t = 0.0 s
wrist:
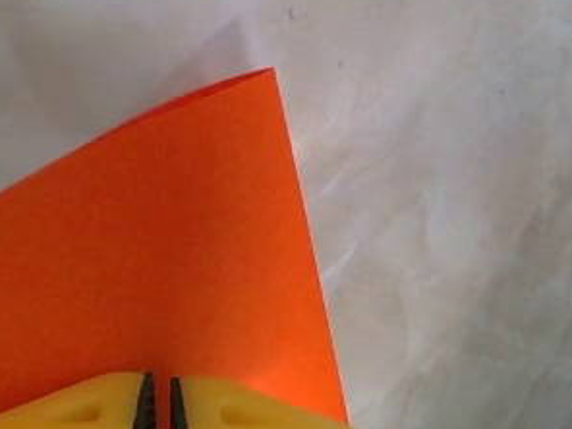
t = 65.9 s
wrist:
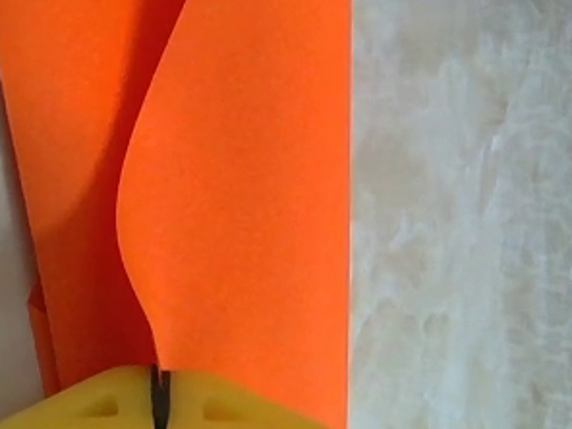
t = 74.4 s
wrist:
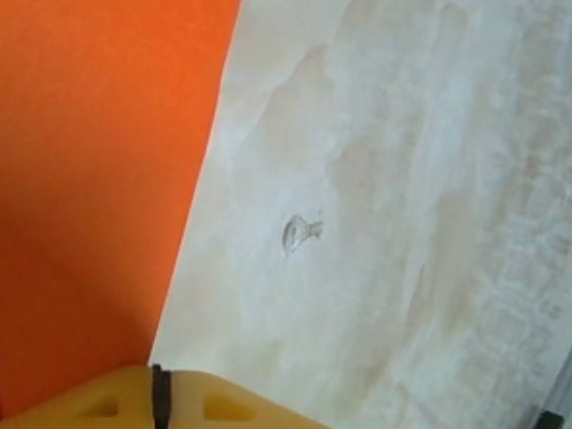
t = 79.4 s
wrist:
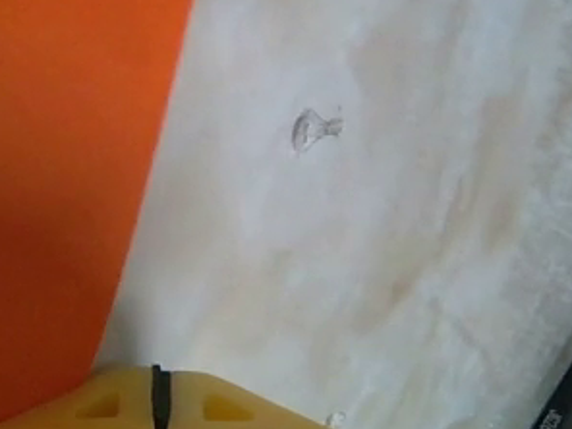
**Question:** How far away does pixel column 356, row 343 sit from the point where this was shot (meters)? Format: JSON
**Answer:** {"answer_m": 0.157}

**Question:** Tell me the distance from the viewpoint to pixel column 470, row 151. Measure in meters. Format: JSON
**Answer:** {"answer_m": 0.176}

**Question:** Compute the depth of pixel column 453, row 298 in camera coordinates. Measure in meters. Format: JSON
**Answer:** {"answer_m": 0.203}

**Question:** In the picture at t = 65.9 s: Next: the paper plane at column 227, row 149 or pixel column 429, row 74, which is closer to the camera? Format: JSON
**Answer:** {"answer": "paper plane at column 227, row 149"}

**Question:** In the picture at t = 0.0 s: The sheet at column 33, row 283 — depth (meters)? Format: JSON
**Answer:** {"answer_m": 0.079}

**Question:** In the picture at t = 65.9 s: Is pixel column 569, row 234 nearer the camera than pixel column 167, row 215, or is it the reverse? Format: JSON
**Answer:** {"answer": "pixel column 167, row 215"}

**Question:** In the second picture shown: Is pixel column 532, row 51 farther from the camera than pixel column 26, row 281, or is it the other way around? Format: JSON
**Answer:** {"answer": "pixel column 532, row 51"}

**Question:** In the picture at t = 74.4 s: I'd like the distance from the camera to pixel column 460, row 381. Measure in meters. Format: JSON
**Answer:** {"answer_m": 0.260}

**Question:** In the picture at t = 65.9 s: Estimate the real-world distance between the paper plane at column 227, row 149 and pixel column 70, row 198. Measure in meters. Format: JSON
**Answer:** {"answer_m": 0.023}

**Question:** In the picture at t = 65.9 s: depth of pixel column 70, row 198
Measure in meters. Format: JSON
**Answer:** {"answer_m": 0.091}

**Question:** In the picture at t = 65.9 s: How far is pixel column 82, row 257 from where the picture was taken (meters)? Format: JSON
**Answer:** {"answer_m": 0.093}

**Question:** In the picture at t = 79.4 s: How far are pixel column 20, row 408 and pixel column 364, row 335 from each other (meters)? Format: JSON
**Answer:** {"answer_m": 0.092}

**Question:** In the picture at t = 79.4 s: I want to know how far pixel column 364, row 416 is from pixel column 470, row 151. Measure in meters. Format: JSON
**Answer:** {"answer_m": 0.062}

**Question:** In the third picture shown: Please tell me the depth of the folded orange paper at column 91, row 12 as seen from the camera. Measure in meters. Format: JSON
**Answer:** {"answer_m": 0.069}

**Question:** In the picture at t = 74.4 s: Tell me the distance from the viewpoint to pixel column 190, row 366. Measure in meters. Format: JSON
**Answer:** {"answer_m": 0.110}

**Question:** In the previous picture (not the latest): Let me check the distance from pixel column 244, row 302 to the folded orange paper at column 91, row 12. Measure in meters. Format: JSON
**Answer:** {"answer_m": 0.061}

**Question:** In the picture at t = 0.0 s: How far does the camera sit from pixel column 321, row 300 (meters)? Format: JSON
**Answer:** {"answer_m": 0.114}

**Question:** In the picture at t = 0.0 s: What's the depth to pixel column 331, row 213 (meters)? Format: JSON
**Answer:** {"answer_m": 0.114}

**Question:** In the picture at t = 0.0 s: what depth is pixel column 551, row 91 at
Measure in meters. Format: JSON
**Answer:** {"answer_m": 0.151}

